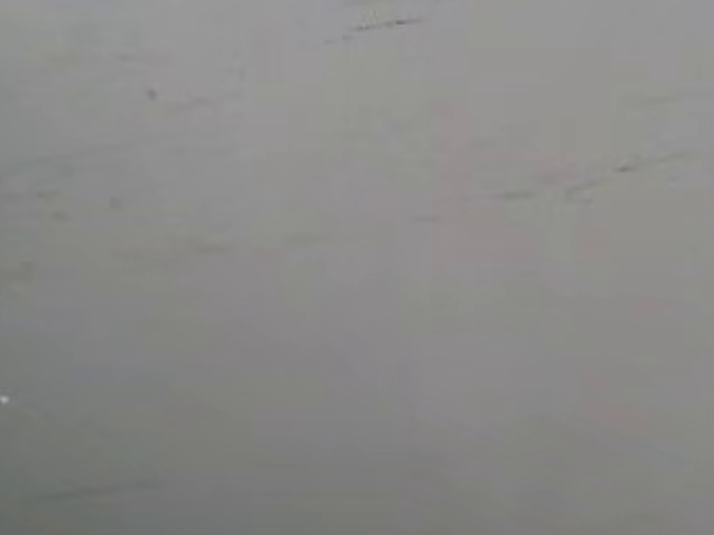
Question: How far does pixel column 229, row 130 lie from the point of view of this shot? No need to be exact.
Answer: About 26 in from the camera.

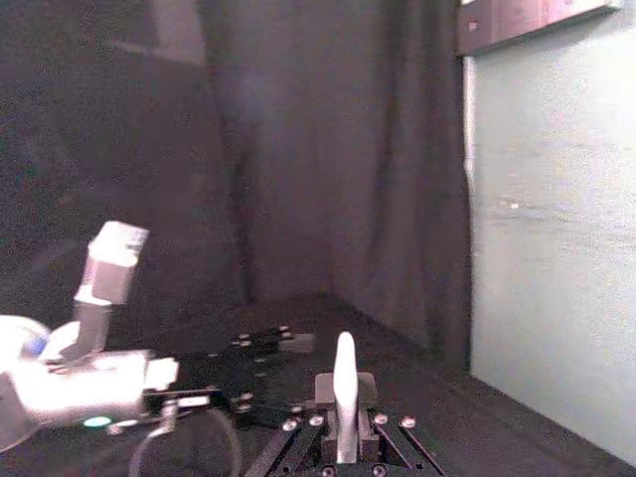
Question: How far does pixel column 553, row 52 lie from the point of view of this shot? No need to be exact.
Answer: About 25 in from the camera.

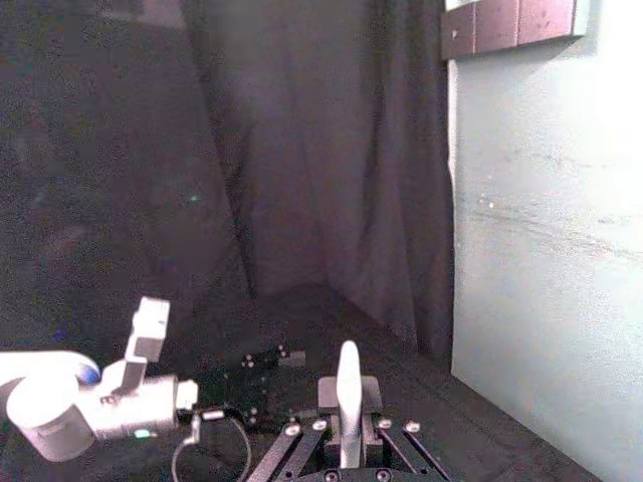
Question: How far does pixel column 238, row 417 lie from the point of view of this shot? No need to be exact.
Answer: About 17 in from the camera.

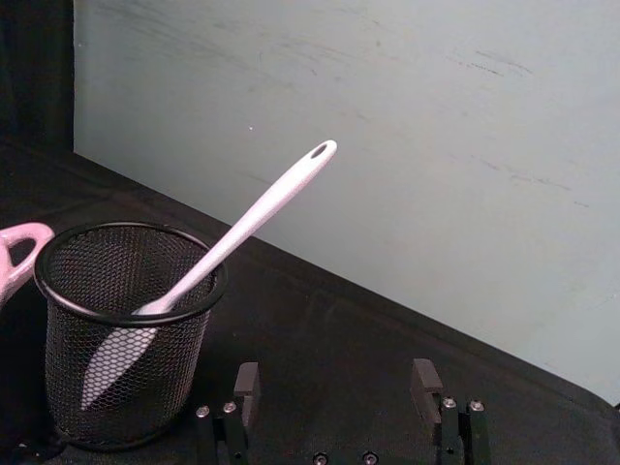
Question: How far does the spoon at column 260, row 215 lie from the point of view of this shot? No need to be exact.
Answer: About 8 in from the camera.

